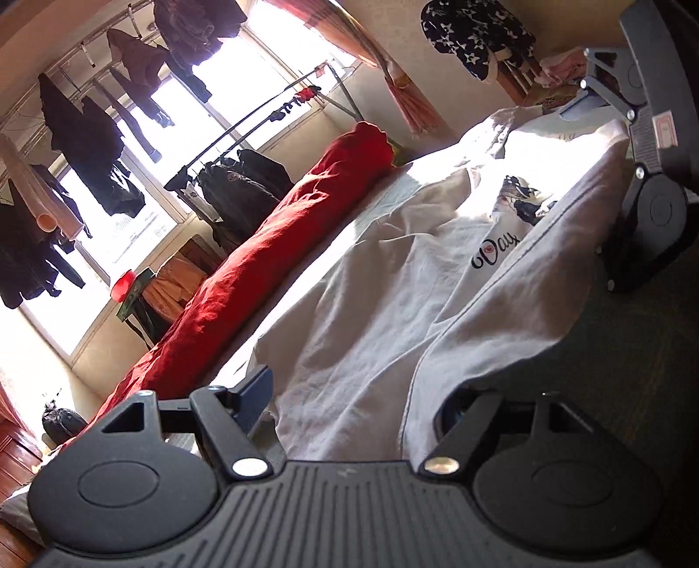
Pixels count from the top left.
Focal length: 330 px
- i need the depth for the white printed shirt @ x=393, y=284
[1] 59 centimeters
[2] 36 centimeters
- 2
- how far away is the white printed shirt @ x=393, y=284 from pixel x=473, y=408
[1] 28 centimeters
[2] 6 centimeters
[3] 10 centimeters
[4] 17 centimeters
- 1
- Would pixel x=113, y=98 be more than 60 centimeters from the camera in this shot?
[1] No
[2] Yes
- 2
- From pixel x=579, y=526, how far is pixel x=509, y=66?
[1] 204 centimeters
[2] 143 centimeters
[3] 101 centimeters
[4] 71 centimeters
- 2
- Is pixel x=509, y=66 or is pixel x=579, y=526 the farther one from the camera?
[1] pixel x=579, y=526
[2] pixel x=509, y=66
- 2
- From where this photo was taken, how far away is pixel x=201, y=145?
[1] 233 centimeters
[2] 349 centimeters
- 1
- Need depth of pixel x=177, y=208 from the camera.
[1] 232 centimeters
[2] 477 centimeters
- 1
